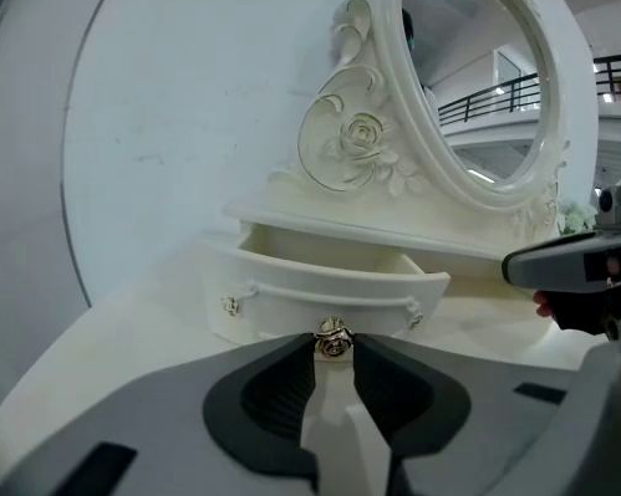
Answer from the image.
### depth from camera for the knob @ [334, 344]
That's 99 mm.

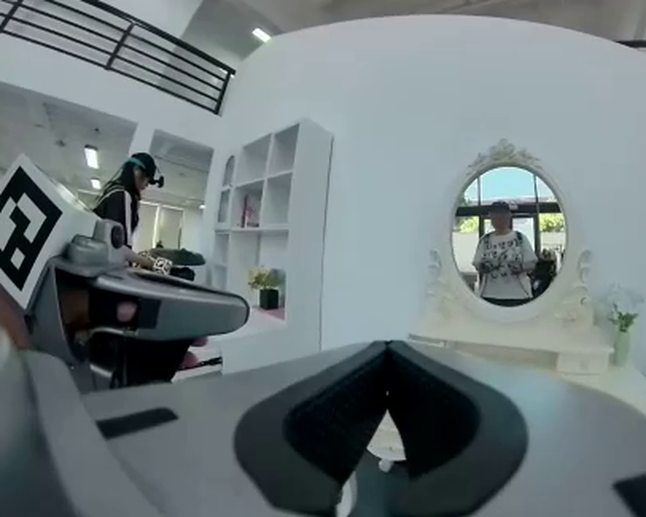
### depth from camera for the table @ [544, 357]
That's 578 mm.

